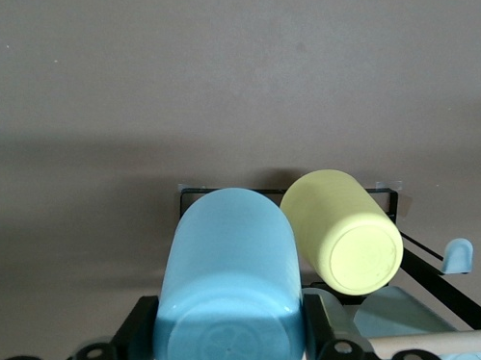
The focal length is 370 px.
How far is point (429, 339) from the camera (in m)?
0.252
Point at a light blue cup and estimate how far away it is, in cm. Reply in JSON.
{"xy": [229, 301], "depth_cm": 12.8}
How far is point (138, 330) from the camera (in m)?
0.130
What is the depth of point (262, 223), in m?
0.177
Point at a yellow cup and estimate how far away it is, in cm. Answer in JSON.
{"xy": [343, 232], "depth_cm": 23.0}
